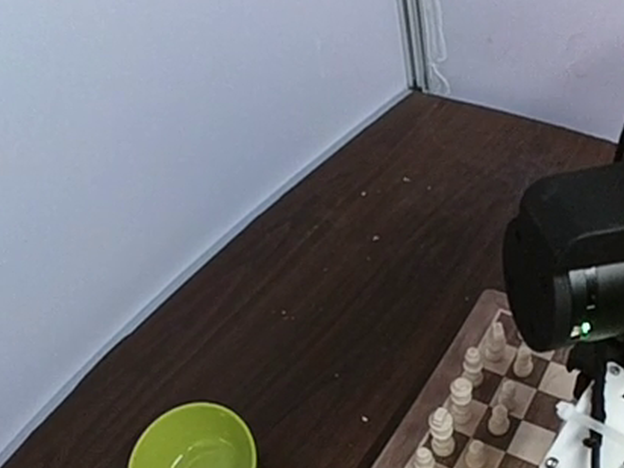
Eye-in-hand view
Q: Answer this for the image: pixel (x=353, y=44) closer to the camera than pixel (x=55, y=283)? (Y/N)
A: N
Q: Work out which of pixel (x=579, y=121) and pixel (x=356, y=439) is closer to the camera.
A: pixel (x=356, y=439)
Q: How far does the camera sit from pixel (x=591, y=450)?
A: 20.0 centimeters
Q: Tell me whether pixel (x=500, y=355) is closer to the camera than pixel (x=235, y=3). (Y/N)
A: Y
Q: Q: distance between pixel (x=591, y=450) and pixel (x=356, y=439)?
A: 23.2 centimeters
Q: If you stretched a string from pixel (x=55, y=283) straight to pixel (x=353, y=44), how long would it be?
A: 52.9 centimeters
